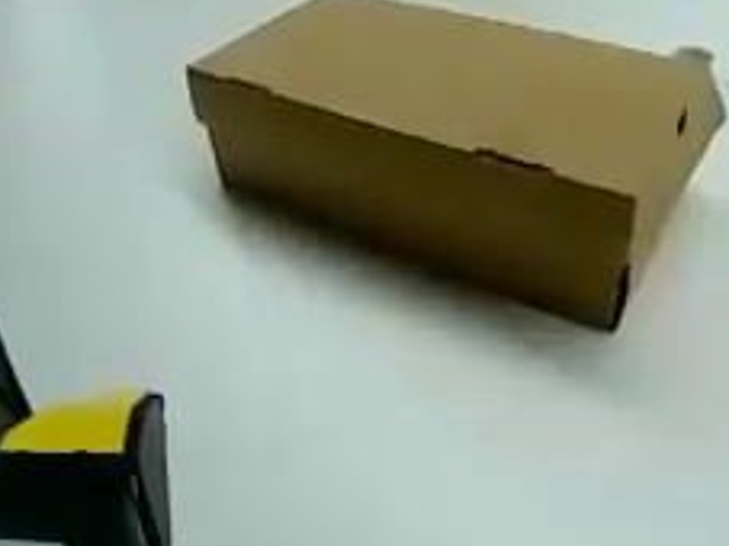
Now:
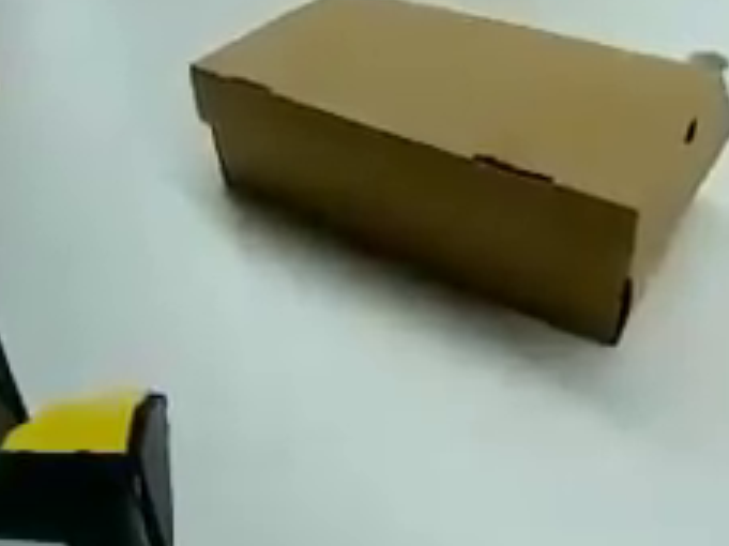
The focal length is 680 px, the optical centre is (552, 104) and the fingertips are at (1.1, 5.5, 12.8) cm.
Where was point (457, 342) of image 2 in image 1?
[459, 334]
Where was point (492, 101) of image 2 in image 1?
[487, 97]
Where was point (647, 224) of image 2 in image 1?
[644, 212]
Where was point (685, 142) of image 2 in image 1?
[677, 134]
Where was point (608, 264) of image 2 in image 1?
[607, 253]
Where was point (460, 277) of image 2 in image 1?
[463, 270]
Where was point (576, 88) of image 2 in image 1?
[570, 83]
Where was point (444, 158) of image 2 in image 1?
[446, 153]
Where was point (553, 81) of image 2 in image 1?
[548, 77]
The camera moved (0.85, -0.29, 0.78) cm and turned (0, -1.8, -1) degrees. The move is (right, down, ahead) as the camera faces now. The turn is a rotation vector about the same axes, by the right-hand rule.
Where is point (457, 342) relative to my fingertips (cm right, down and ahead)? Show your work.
Same point in image 1: (459, 334)
Lens distortion: small
With the camera's turn undone = (459, 334) rotated by (0, 1.8, 1) degrees = (477, 332)
Shift in x = 477 - 457 = 20 px
Pixels from centre = 477 - 552 = -75 px
Depth = (focal length · move right - pixels from centre · move ahead) / shift = (680 · 0.85 - (-75) · 0.78) / 20 = (578 - (-58.5)) / 20 = 636.5 / 20 = 31.8 cm
Right of the camera ≈ -4.7 cm
Down from the camera ≈ 11.7 cm
From the fingertips = (right, down, depth) - fingertips = (-4.7, 11.7, 31.8) - (1.1, 5.5, 12.8) = (-5.8, 6.2, 19.0) cm
Between the fingers? no
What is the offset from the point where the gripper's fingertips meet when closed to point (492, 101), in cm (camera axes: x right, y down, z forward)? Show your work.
Same point in image 1: (487, 97)
Lens distortion: small
With the camera's turn undone = (487, 97) rotated by (0, 1.8, 1) degrees = (509, 96)
Shift in x = 509 - 492 = 17 px
Pixels from centre = 509 - 552 = -43 px
Depth = (focal length · move right - pixels from centre · move ahead) / shift = (680 · 0.85 - (-43) · 0.78) / 17 = (578 - (-33.54)) / 17 = 611.54 / 17 = 36.0 cm
Right of the camera = (x - centre x) · depth / focal length = (492 - 552) · 36.0 / 680 = -3.2 cm
Down from the camera = (y - centre y) · depth / focal length = (101 - 104) · 36.0 / 680 = -0.2 cm
From the fingertips = (right, down, depth) - fingertips = (-3.2, -0.2, 36.0) - (1.1, 5.5, 12.8) = (-4.3, -5.7, 23.2) cm
Between the fingers? no
